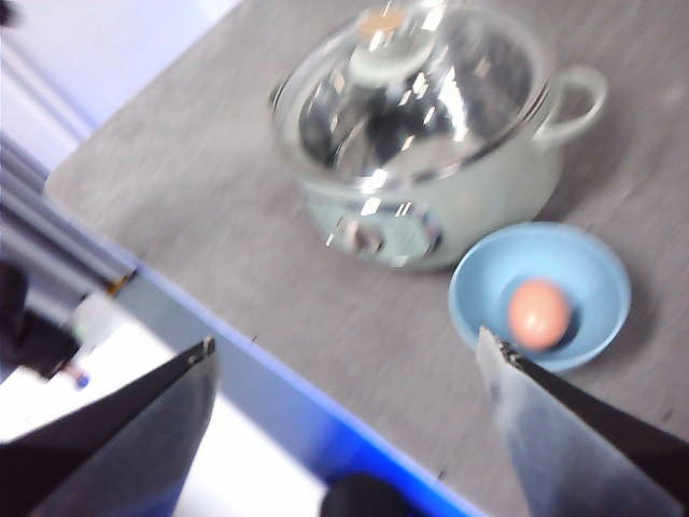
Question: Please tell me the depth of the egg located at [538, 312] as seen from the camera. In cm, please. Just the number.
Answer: 36.2

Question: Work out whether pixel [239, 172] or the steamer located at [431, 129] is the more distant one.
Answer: pixel [239, 172]

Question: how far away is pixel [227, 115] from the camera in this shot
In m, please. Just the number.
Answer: 0.711

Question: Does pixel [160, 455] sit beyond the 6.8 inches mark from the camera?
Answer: nope

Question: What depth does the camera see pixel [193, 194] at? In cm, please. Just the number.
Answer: 63.6

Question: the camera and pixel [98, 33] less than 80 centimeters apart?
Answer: nope

